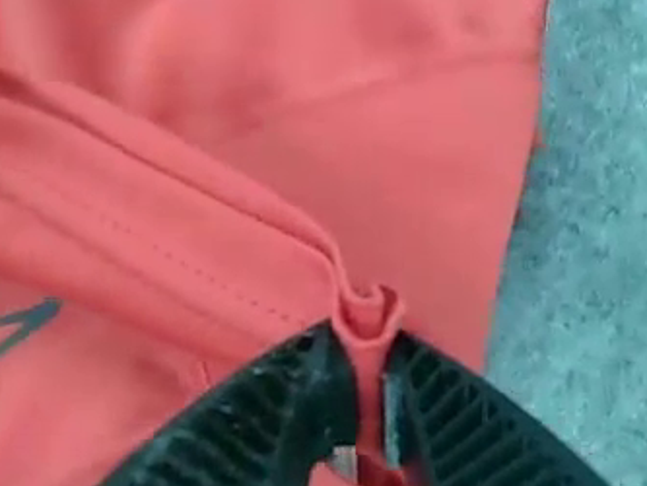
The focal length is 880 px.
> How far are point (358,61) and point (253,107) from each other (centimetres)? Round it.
3 centimetres.
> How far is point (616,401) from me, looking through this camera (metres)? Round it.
0.23 metres.
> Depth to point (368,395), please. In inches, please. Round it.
5 inches.
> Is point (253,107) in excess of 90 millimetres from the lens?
Yep.
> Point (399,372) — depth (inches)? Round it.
5 inches.
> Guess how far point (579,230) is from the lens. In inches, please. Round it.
9 inches.
